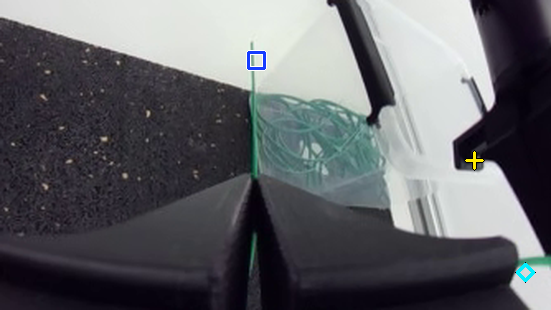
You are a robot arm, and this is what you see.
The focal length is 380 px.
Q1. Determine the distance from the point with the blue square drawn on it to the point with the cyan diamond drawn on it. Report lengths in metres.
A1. 0.519 meters

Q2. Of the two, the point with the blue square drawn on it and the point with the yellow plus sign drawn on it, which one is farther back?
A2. The point with the blue square drawn on it

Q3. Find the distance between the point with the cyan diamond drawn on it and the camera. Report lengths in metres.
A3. 0.465 meters

